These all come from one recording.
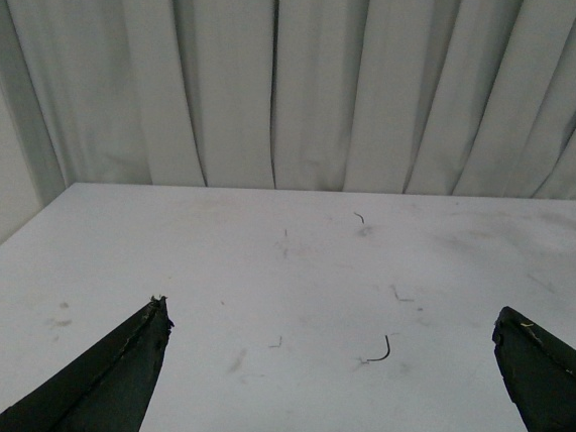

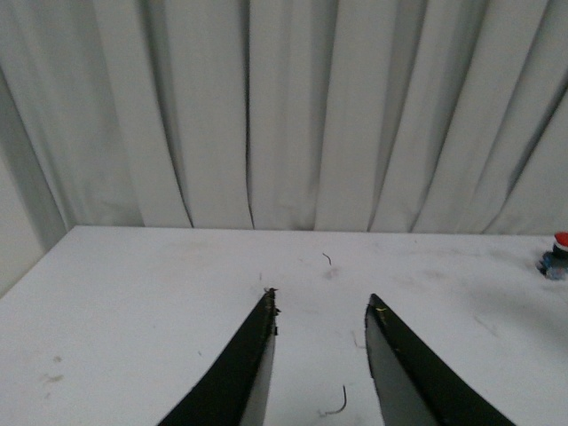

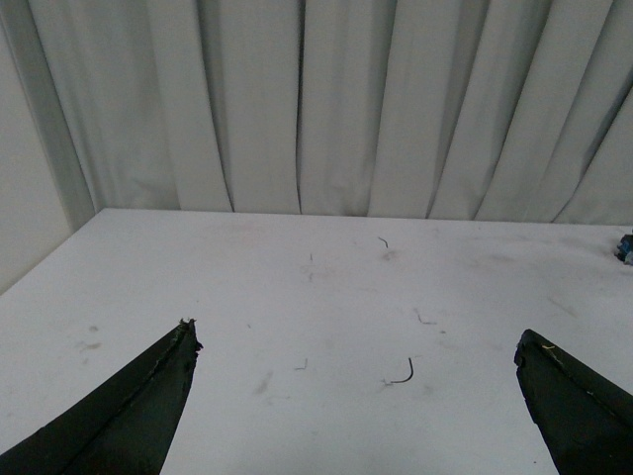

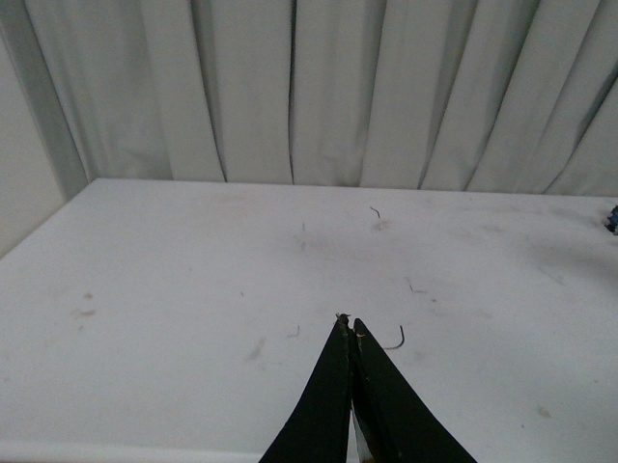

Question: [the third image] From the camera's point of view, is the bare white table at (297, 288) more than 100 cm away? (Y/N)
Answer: N

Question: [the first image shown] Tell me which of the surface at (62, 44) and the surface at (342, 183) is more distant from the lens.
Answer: The surface at (342, 183) is further.

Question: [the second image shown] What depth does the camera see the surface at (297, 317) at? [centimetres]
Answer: Estimated at 51.9 cm.

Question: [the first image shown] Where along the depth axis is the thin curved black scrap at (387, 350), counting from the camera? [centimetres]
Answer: The camera is 41.6 cm from the thin curved black scrap at (387, 350).

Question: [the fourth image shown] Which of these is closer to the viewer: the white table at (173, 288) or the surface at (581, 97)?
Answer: the white table at (173, 288)

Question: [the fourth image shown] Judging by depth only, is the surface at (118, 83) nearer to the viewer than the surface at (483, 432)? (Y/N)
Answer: N

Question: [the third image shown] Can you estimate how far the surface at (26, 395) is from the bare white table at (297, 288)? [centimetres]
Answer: 31.5 cm or so.

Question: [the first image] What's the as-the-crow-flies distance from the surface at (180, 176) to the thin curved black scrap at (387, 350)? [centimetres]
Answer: Looks like 46.4 cm.

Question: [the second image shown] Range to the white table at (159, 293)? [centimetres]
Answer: It's about 55.9 cm away.

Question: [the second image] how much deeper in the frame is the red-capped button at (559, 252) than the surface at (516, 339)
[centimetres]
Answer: The gap is 8.6 cm.

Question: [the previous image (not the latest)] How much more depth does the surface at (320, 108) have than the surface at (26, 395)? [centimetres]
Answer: Roughly 21.2 cm farther from the camera.

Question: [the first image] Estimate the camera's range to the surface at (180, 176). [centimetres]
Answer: The depth is 70.7 cm.

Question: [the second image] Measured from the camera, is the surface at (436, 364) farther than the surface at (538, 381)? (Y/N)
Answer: N

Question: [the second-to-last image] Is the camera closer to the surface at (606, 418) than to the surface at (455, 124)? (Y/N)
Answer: Y

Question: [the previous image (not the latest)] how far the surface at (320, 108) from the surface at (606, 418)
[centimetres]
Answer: Best guess: 57.5 cm.

